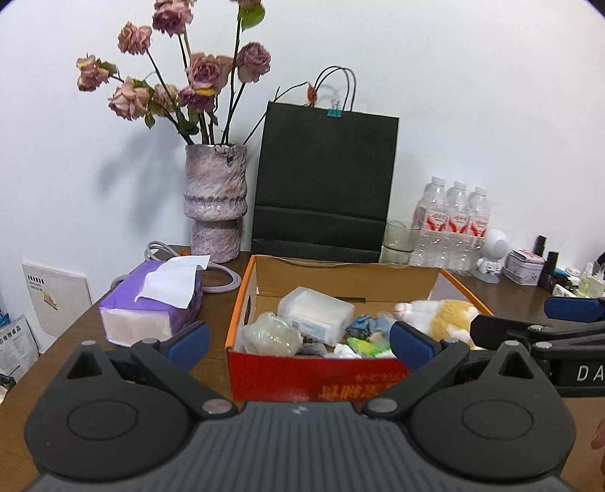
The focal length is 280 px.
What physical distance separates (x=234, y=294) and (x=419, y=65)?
2.119 feet

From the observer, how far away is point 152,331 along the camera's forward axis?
11.14 inches

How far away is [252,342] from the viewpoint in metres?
0.278

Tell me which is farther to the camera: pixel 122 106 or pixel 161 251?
pixel 161 251

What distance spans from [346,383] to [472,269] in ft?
1.917

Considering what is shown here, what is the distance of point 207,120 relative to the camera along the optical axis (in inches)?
19.43

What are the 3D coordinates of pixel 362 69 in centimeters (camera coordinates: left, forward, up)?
(-13.8, 52.6, 41.5)

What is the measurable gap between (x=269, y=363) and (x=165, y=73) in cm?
68.2

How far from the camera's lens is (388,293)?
0.474 m

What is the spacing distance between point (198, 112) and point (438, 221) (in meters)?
0.549

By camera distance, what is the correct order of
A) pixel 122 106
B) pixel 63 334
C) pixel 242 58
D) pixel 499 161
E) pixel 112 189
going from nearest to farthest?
pixel 63 334
pixel 122 106
pixel 242 58
pixel 499 161
pixel 112 189

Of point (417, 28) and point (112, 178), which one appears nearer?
point (417, 28)

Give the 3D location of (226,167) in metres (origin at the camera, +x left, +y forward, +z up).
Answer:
(0.140, 0.501, 0.163)

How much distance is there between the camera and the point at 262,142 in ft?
1.602

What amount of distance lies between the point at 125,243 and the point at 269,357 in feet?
2.167

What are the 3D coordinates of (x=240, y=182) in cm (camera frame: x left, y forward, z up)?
(11.9, 54.0, 14.3)

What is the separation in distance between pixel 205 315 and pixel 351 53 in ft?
2.005

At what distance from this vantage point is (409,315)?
0.339 meters

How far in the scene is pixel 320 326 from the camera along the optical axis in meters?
0.322

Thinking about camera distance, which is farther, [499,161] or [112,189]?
[112,189]

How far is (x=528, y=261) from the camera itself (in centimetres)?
59.2

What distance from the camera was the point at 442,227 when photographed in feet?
1.938

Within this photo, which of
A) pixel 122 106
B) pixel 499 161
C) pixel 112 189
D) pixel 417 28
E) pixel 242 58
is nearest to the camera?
pixel 122 106
